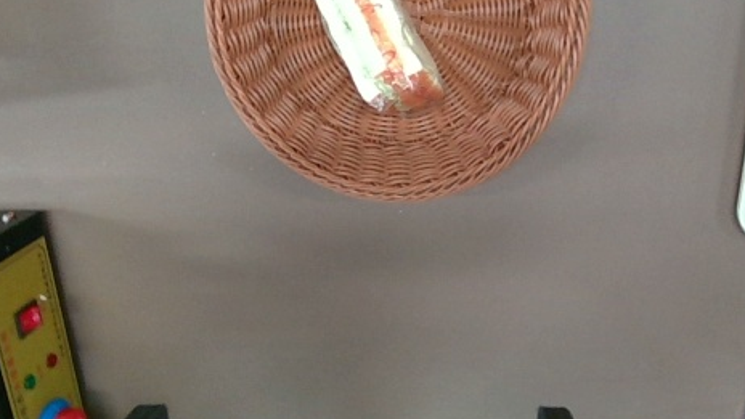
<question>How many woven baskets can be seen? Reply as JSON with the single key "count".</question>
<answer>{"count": 1}</answer>
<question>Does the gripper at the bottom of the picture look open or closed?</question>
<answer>Open</answer>
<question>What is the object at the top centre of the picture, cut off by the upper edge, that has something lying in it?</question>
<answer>A round woven basket</answer>
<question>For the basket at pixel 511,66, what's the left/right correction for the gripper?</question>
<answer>right by 10.4 cm</answer>
